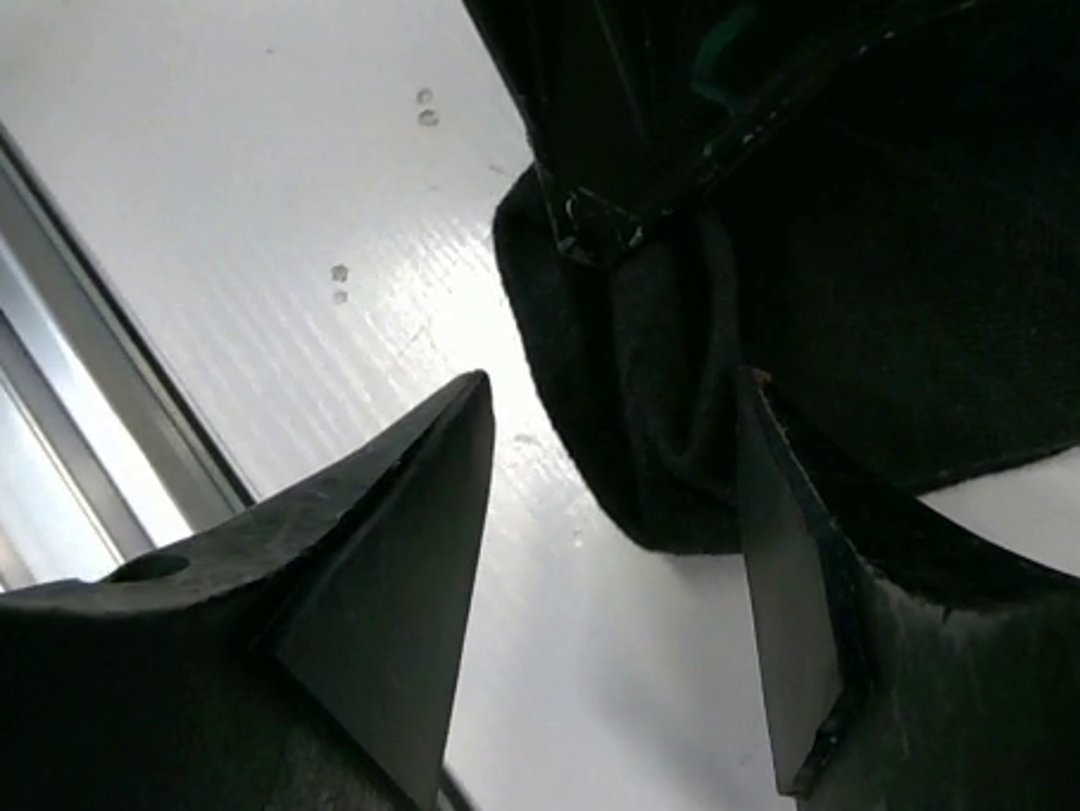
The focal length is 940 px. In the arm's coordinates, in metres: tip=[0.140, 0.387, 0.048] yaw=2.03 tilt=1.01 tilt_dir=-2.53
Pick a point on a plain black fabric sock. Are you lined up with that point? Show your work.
Plain black fabric sock: at (943, 262)
Where the gripper would land if lowered straight down: (625, 398)
Error right in the picture ≈ 0.054 m
Error up in the picture ≈ 0.025 m
Picture right, in the arm's axes = (cos(yaw), sin(yaw)) = (cos(2.03), sin(2.03)) = (-0.443, 0.896)
Picture up, in the arm's axes = (-sin(yaw), cos(yaw)) = (-0.896, -0.443)
Move = error right · picture right + error up · picture up = 0.054 · (-0.443, 0.896) + 0.025 · (-0.896, -0.443) = (-0.046, 0.037) m
Goal = tip + move = (0.140, 0.387) + (-0.046, 0.037) = (0.094, 0.424) m
Distance to move = √((-0.046)² + 0.037²) = 0.059 m
Lined up (within 0.02 m)? 0.059 ≥ 0.02, so no
